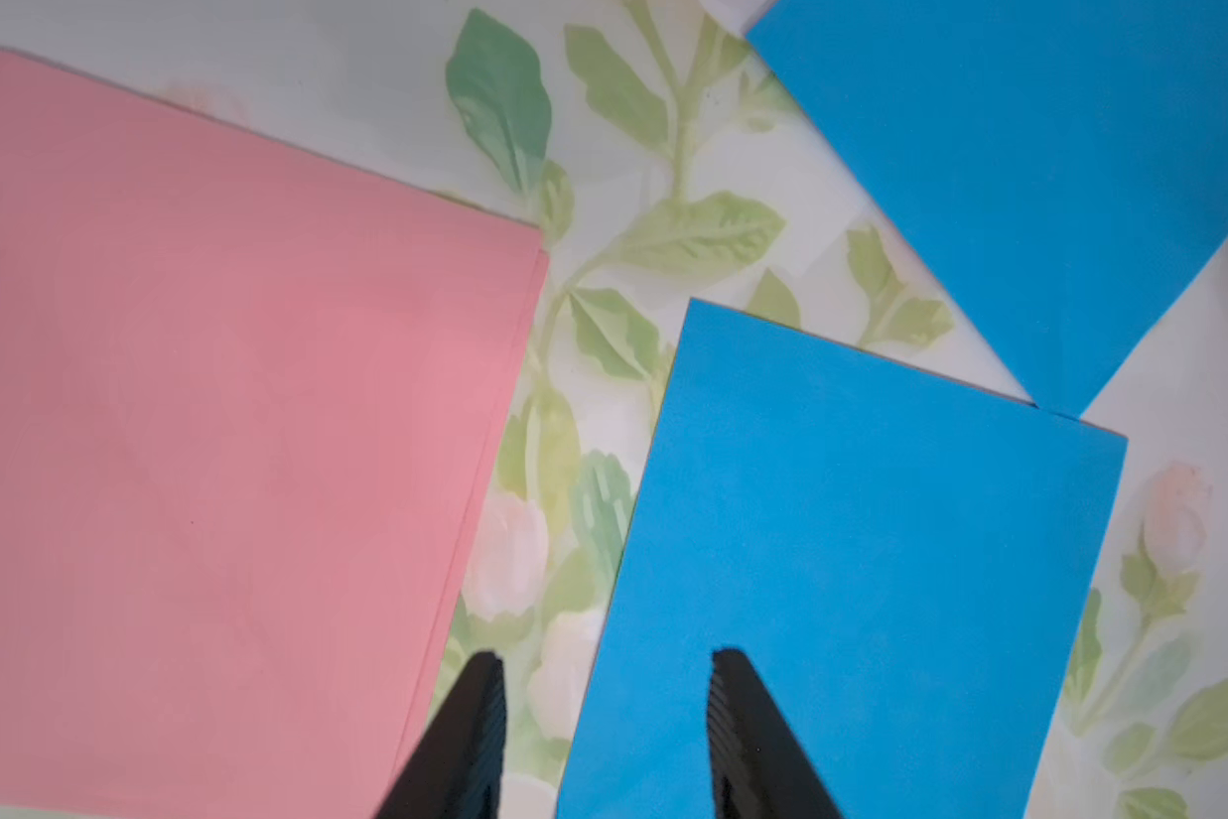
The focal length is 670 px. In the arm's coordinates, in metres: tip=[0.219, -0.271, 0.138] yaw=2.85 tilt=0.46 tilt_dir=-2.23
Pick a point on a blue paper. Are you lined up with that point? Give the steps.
Blue paper: pixel (869, 533)
Where the gripper would land: (549, 465)
Offset right in the image ≈ 0.113 m
Offset up in the image ≈ -0.030 m
Image right, in the arm's axes = (cos(yaw), sin(yaw)) = (cos(2.85), sin(2.85)) = (-0.958, 0.287)
Image up, in the arm's axes = (-sin(yaw), cos(yaw)) = (-0.287, -0.958)
Move = offset right × image right + offset up × image up = 0.113 × (-0.958, 0.287) + (-0.030) × (-0.287, -0.958) = (-0.100, 0.061) m
New position = tip + move = (0.219, -0.271) + (-0.100, 0.061) = (0.119, -0.210) m
Distance to move = √((-0.100)² + 0.061²) = 0.117 m
Lined up (within 0.02 m)? 0.117 ≥ 0.02, so no
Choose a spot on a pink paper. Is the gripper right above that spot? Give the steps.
Pink paper: pixel (128, 367)
Where the gripper would land: (549, 465)
Offset right in the image ≈ -0.120 m
Offset up in the image ≈ 0.034 m
Image right, in the arm's axes = (cos(yaw), sin(yaw)) = (cos(2.85), sin(2.85)) = (-0.958, 0.287)
Image up, in the arm's axes = (-sin(yaw), cos(yaw)) = (-0.287, -0.958)
Move = offset right × image right + offset up × image up = -0.120 × (-0.958, 0.287) + 0.034 × (-0.287, -0.958) = (0.105, -0.067) m
New position = tip + move = (0.219, -0.271) + (0.105, -0.067) = (0.324, -0.338) m
Distance to move = √(0.105² + (-0.067)²) = 0.125 m
Lined up (within 0.02 m)? 0.125 ≥ 0.02, so no
